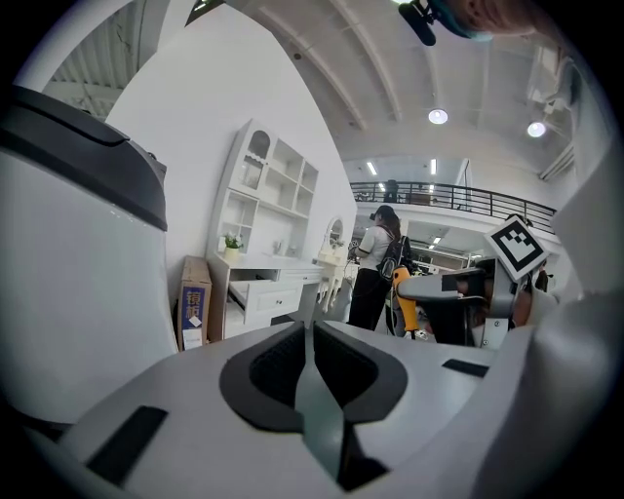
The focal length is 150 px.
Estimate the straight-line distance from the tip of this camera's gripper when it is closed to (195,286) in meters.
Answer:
0.760

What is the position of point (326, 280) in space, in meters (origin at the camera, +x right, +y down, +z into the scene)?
(0.254, 0.474, 2.284)

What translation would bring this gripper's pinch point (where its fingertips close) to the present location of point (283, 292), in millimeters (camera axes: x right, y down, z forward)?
(-159, 188, 696)

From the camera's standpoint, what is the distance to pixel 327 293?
2289 mm

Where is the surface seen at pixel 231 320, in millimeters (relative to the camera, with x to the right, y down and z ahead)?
(-526, 471, 867)

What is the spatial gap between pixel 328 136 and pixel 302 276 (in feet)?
7.557

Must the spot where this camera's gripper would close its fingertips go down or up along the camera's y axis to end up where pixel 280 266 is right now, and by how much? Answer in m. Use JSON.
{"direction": "down", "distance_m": 0.075}

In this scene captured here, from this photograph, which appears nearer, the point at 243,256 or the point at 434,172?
the point at 243,256

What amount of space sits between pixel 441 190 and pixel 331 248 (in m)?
5.002

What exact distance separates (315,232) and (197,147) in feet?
6.037

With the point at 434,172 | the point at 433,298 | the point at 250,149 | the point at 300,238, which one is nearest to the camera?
the point at 433,298

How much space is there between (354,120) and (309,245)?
5660mm

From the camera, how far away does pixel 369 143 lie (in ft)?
15.866

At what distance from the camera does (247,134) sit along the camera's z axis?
3.158 ft

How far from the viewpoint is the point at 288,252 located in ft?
5.759

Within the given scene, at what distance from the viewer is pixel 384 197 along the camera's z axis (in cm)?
488.0

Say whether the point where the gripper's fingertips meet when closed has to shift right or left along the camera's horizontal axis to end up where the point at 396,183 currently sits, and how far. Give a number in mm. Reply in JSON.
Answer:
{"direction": "right", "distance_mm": 3165}

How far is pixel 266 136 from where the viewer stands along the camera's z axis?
1099mm

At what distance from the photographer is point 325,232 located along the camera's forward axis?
2536 mm

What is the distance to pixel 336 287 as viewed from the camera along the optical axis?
2.454 metres

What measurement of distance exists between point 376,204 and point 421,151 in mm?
2931

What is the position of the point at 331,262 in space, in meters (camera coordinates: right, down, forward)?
(0.344, 0.196, 2.285)

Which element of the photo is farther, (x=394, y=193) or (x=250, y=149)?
(x=394, y=193)

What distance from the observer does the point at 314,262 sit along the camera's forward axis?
2.447m

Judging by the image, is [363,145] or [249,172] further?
[363,145]

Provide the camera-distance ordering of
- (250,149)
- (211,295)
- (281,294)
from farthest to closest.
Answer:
(250,149) → (211,295) → (281,294)

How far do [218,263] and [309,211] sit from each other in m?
1.176
